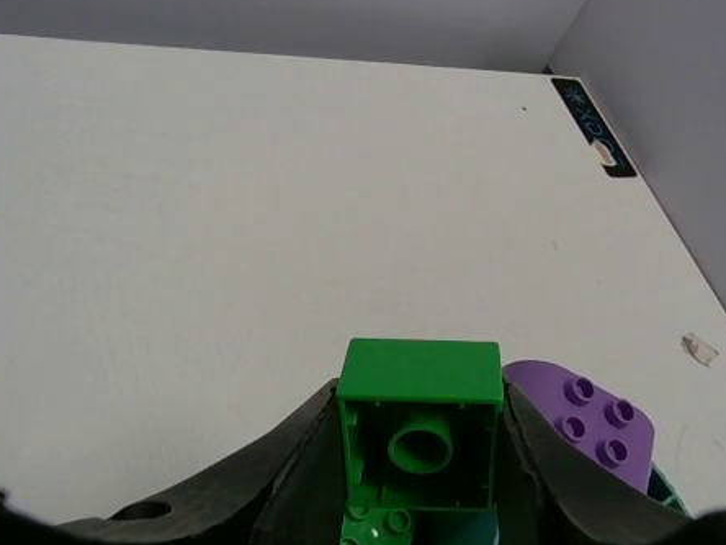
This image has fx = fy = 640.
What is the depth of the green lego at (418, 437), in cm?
13.8
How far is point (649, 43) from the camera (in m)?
0.51
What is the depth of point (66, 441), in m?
0.25
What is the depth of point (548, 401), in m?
0.21
